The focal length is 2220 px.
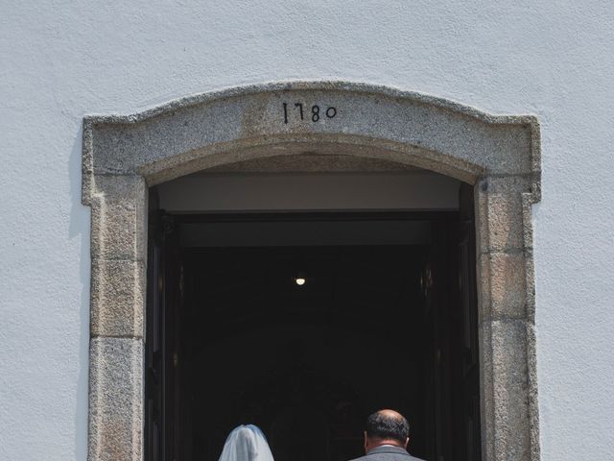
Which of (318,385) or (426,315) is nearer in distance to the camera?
(426,315)

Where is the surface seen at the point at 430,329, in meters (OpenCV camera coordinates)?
(0.95, 0.76, 17.06)

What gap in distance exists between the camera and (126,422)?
35.1 feet

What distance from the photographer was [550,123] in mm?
11147

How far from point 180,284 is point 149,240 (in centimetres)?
321

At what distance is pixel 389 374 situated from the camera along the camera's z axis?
929 inches

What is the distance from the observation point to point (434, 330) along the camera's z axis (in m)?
15.7

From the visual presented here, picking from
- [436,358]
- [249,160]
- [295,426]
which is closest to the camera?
[249,160]

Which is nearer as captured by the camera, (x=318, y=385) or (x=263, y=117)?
(x=263, y=117)

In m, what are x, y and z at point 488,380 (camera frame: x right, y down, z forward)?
(0.89, 0.73, 10.83)

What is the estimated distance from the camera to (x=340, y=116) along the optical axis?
36.6 ft

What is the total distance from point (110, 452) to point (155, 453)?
2063 millimetres

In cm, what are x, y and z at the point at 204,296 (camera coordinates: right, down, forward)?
(-97, 63, 2110)

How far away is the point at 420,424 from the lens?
72.8 ft

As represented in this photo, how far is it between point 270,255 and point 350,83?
8.39 meters

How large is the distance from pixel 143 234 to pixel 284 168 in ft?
7.30

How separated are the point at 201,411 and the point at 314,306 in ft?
5.28

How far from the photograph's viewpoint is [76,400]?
10.7 m

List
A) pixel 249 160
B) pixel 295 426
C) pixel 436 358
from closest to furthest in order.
1. pixel 249 160
2. pixel 436 358
3. pixel 295 426

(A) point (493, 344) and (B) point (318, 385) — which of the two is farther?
(B) point (318, 385)

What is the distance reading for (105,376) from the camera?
10764 mm

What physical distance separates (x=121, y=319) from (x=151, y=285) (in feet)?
5.22

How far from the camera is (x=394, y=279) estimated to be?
2037 centimetres
